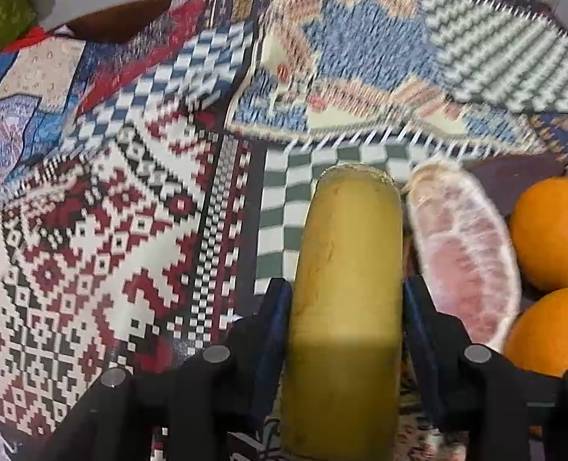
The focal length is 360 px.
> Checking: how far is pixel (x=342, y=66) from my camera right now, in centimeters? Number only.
25.6
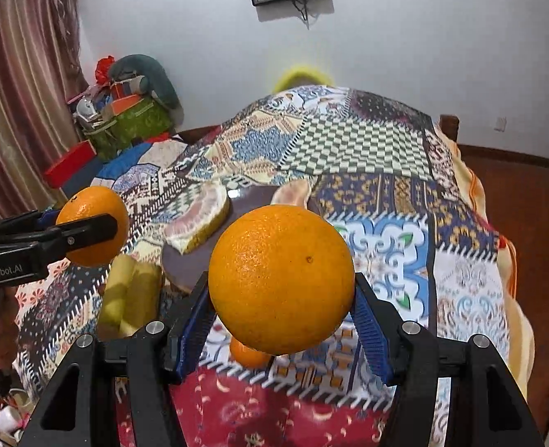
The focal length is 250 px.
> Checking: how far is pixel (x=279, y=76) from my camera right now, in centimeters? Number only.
129.9
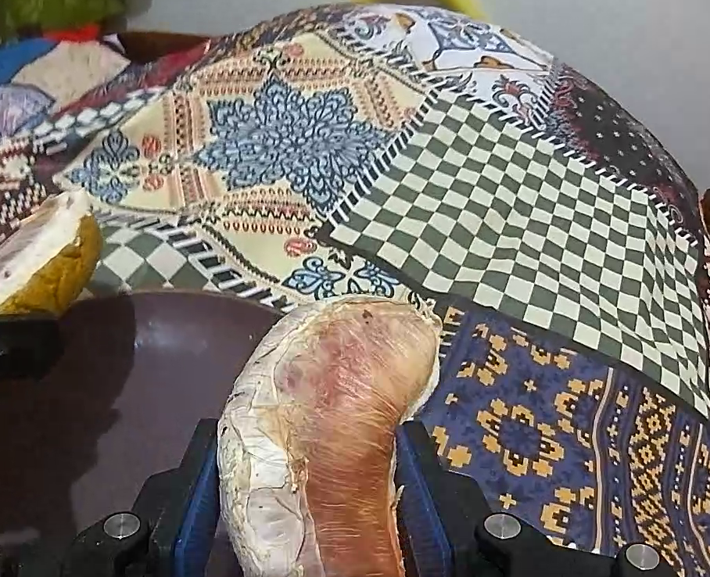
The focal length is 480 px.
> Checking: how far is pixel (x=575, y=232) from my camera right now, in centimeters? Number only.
31.1
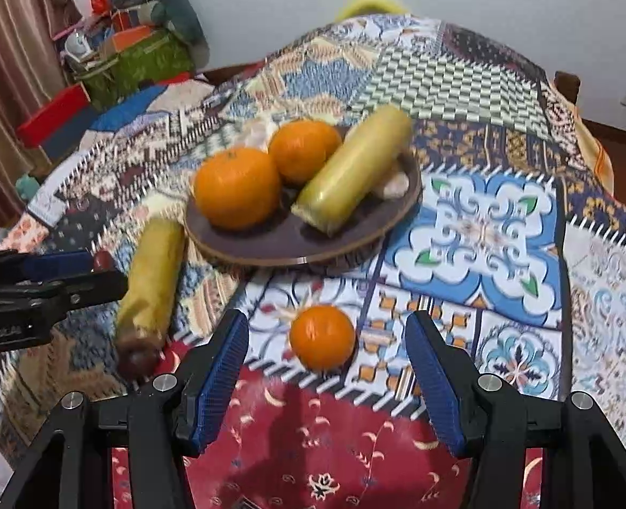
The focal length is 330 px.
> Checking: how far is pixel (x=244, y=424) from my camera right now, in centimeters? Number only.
15.6
